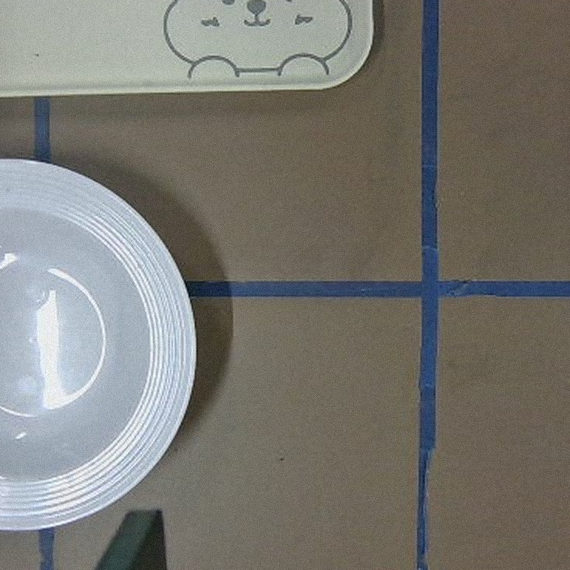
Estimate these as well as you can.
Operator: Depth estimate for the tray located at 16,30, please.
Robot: about 17.4 in
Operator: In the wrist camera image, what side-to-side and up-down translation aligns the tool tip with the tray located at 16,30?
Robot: 8.1 in to the left / 6.9 in up
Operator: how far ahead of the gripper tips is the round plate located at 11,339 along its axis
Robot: about 11.4 in
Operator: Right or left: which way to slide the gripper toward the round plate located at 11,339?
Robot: left
